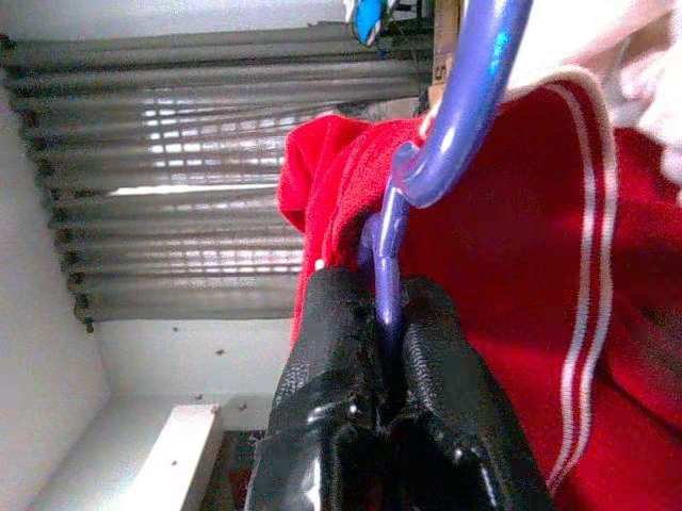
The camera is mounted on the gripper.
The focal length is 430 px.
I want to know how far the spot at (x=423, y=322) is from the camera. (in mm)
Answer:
71 mm
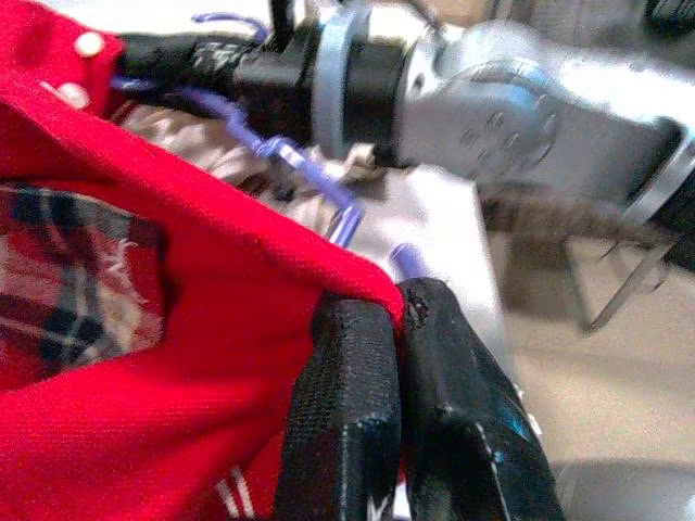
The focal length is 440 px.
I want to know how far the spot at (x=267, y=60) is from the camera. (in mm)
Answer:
207 mm
